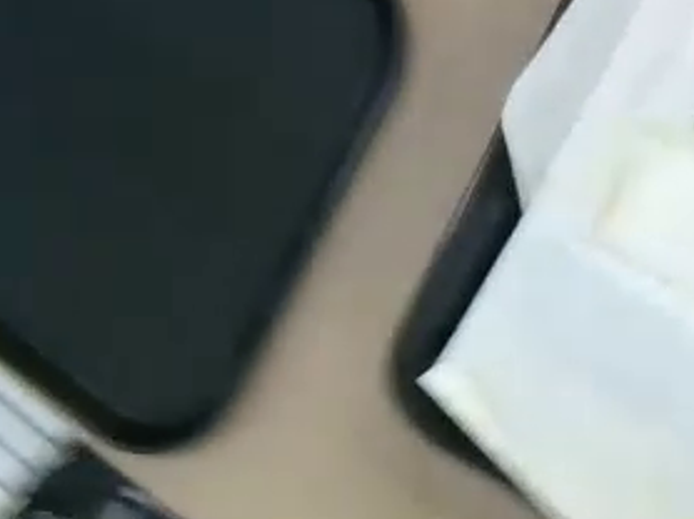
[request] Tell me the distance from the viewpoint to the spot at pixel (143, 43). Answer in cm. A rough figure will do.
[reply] 36
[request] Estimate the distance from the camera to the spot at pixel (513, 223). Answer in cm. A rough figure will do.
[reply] 31
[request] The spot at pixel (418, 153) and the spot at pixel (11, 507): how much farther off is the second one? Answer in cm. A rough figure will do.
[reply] 22
